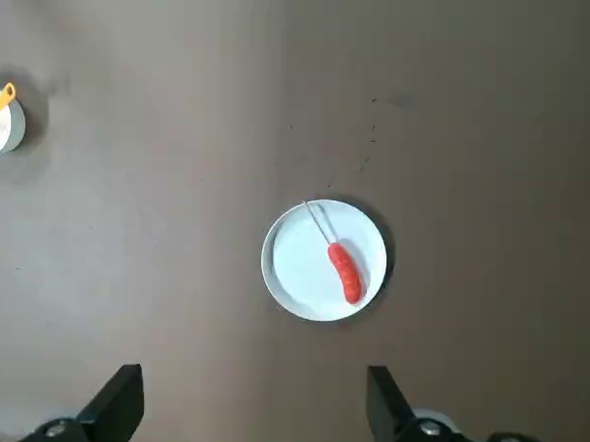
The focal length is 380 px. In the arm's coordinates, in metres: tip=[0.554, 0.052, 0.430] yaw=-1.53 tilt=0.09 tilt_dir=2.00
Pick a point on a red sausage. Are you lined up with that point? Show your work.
Red sausage: at (342, 263)
Spot straight below the gripper: (296, 231)
Error right in the picture ≈ 0.068 m
Error up in the picture ≈ -0.044 m
Picture right, in the arm's axes = (cos(yaw), sin(yaw)) = (cos(-1.53), sin(-1.53)) = (0.041, -0.999)
Picture up, in the arm's axes = (-sin(yaw), cos(yaw)) = (0.999, 0.041)
Move = error right × picture right + error up × picture up = 0.068 × (0.041, -0.999) + (-0.044) × (0.999, 0.041) = (-0.041, -0.070) m
New position = tip + move = (0.554, 0.052) + (-0.041, -0.070) = (0.513, -0.018) m
Length of the move = √((-0.041)² + (-0.070)²) = 0.081 m
Lined up (within 0.02 m)? 0.081 ≥ 0.02, so no
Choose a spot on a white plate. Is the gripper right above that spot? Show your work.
White plate: at (301, 279)
Spot straight below the gripper: (296, 231)
Error right in the picture ≈ 0.008 m
Error up in the picture ≈ -0.074 m
Picture right, in the arm's axes = (cos(yaw), sin(yaw)) = (cos(-1.53), sin(-1.53)) = (0.041, -0.999)
Picture up, in the arm's axes = (-sin(yaw), cos(yaw)) = (0.999, 0.041)
Move = error right × picture right + error up × picture up = 0.008 × (0.041, -0.999) + (-0.074) × (0.999, 0.041) = (-0.074, -0.011) m
New position = tip + move = (0.554, 0.052) + (-0.074, -0.011) = (0.480, 0.041) m
Length of the move = √((-0.074)² + (-0.011)²) = 0.075 m
Lined up (within 0.02 m)? 0.075 ≥ 0.02, so no
